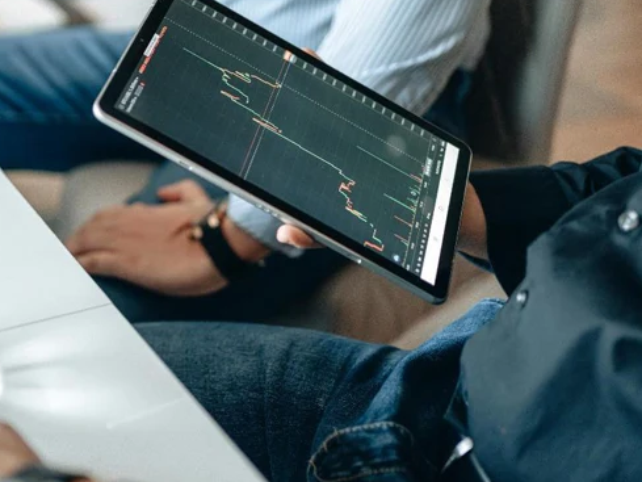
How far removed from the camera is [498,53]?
1.32 meters

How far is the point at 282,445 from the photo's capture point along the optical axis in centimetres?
85

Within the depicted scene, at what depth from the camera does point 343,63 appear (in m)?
1.21

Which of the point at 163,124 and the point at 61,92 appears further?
the point at 61,92

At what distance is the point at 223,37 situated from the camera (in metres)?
0.80

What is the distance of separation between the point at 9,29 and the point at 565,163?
140cm

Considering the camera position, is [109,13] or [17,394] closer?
[17,394]

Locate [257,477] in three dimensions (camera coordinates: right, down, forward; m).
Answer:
(-0.03, 0.12, 0.56)

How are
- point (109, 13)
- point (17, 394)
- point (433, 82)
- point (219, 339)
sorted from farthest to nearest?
point (109, 13)
point (433, 82)
point (219, 339)
point (17, 394)

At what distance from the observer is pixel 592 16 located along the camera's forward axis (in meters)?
3.16

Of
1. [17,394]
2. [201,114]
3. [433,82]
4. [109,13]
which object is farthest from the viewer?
[109,13]

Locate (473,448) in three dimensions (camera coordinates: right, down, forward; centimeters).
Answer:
(10, 14, 72)

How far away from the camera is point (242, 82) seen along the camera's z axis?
77 cm

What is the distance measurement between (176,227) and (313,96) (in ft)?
1.31

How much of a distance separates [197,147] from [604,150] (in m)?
1.84

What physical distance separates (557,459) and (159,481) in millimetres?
244

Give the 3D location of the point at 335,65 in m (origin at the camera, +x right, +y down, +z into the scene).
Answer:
(0.02, -0.20, 1.21)

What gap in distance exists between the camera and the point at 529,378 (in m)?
0.66

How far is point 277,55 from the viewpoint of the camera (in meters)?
0.82

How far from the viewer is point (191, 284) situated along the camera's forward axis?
3.71 feet

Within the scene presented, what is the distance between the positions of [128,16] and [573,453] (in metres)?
1.75

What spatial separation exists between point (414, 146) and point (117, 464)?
0.39 meters

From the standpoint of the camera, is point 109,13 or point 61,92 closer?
point 61,92
